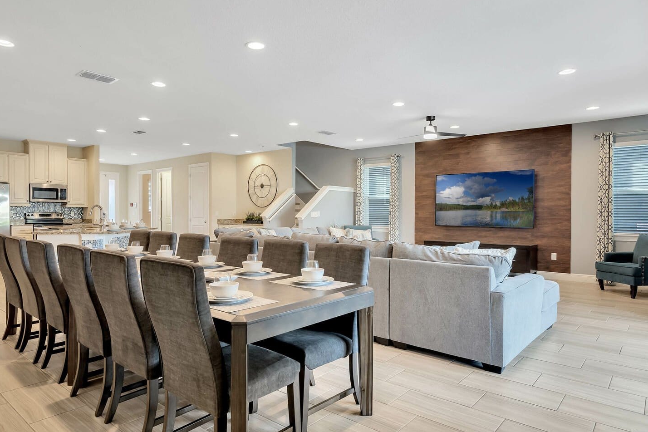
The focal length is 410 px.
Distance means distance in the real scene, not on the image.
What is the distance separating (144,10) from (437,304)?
300 centimetres

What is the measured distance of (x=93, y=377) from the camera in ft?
9.25

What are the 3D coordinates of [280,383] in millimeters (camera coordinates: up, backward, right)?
(-764, -1854, -200)

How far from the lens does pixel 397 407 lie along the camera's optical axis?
2445mm

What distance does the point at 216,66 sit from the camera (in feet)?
12.6

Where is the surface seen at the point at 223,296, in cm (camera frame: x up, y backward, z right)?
(-37, -186, -46)

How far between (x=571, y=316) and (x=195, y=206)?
8165 mm

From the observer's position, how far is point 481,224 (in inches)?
301

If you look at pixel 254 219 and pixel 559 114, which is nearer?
pixel 559 114

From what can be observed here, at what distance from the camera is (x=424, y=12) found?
2.80 m

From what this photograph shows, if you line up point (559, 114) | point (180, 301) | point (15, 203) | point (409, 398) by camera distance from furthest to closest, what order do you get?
point (15, 203), point (559, 114), point (409, 398), point (180, 301)

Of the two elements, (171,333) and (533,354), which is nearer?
(171,333)

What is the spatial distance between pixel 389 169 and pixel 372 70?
203 inches

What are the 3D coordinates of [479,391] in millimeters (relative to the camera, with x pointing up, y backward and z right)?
(-1146, -2675, 1019)

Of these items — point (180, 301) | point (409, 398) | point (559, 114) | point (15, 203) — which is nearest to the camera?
point (180, 301)

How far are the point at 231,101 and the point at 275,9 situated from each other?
2470mm

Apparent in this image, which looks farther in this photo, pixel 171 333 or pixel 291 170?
pixel 291 170

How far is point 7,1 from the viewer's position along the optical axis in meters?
2.61

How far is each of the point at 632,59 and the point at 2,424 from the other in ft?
17.9

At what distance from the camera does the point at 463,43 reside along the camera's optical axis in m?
3.33

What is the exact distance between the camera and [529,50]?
11.4ft

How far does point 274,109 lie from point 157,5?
283 cm

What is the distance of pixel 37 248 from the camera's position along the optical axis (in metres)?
2.79
